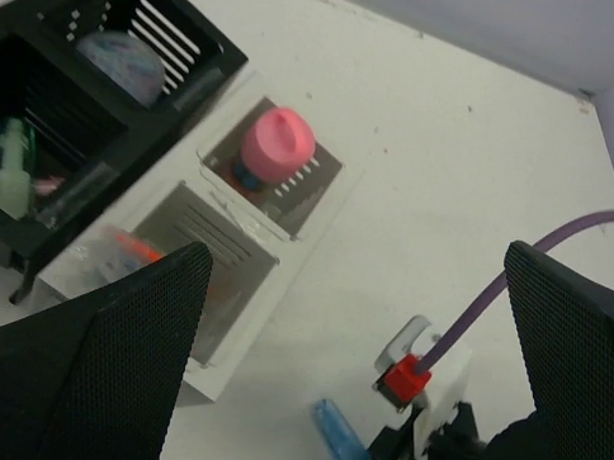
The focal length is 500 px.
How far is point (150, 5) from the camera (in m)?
0.33
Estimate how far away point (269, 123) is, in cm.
31.0
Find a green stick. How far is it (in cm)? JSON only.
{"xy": [12, 164], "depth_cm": 31.2}
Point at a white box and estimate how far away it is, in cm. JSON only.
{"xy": [218, 374], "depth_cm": 25.9}
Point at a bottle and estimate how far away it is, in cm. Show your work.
Pixel: (275, 140)
Opposite edges: (247, 132), (292, 177)
Size in the image = √((292 − 247)² + (177 − 132)²) = 64 px
True size ≈ 4.0 cm
Depth = focal length × true size / size in the image = 500 × 4.0 / 64 = 31.2 cm
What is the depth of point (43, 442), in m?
0.08
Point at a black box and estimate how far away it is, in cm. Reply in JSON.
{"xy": [155, 129], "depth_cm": 28.8}
